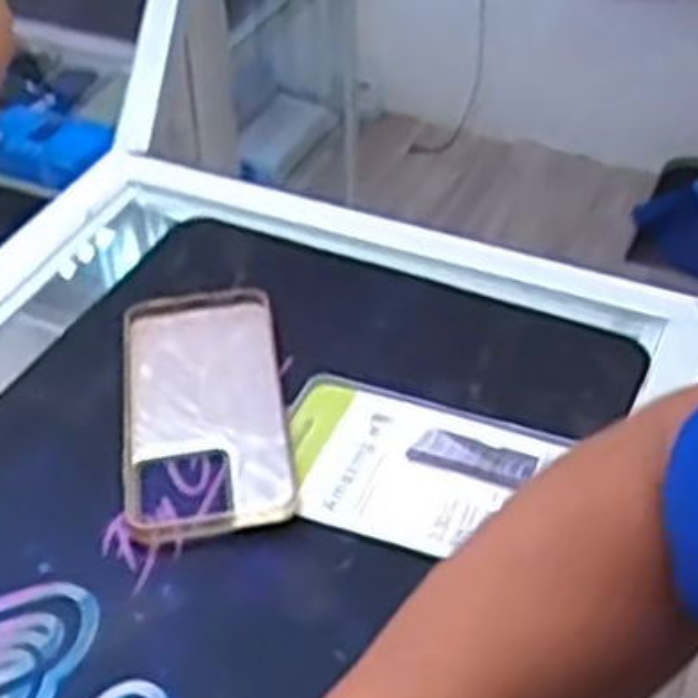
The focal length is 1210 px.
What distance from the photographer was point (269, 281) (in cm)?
69.0

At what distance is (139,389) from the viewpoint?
0.621 meters

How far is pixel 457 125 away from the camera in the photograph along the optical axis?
110.01 inches

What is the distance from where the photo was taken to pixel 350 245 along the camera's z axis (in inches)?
28.15

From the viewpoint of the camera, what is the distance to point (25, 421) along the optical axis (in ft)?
2.042

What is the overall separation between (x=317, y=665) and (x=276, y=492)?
0.083 metres

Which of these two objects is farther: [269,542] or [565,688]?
[269,542]

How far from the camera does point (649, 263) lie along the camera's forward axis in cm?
240.3

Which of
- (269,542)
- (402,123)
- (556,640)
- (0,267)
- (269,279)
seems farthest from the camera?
(402,123)

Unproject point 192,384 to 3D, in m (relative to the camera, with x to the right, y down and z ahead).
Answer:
(-0.079, 0.018, 0.617)

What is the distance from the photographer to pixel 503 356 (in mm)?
645

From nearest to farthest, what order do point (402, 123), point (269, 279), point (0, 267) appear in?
point (269, 279), point (0, 267), point (402, 123)

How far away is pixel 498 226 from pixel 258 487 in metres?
2.434

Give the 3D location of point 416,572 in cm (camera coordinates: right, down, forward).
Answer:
(3.0, 9.9, 53.3)

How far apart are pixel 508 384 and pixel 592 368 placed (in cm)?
5.2

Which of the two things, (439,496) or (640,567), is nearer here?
(640,567)

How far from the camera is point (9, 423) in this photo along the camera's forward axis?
2.045 ft

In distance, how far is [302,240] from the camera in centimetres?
72.6

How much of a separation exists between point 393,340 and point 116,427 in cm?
15.0

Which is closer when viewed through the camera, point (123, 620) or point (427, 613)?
point (427, 613)

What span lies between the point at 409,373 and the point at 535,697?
23.3 centimetres

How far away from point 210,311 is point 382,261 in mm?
111

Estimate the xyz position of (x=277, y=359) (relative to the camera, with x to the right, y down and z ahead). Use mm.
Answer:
(-37, 6, 627)
